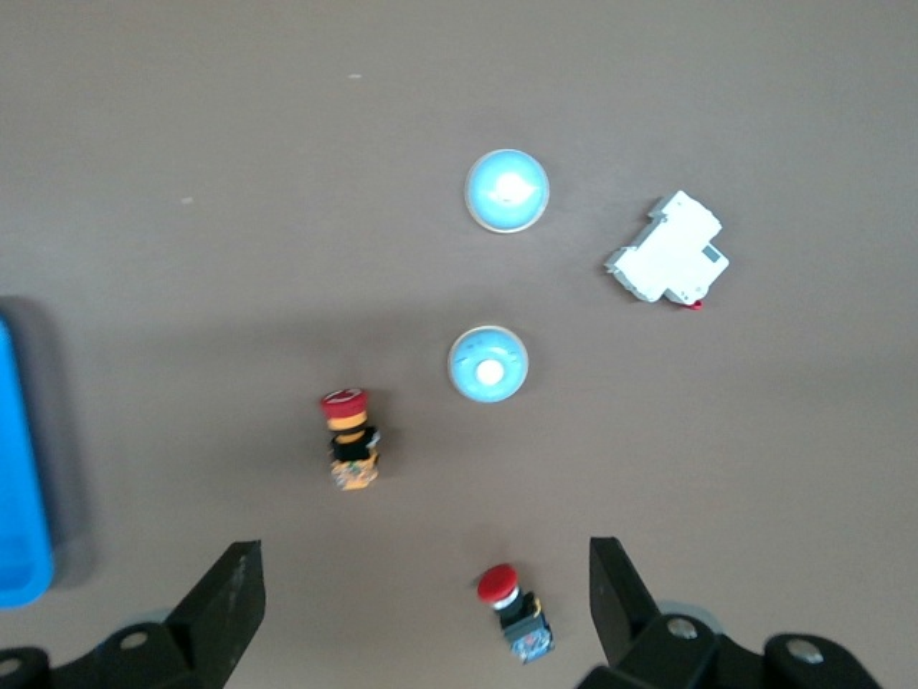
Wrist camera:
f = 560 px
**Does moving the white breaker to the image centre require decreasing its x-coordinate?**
Yes

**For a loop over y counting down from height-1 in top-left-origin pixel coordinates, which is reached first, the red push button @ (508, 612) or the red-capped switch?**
The red push button

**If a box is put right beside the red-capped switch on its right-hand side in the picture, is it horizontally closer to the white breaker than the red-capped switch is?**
Yes

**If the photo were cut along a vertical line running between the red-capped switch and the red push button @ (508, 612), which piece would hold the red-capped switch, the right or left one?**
Left

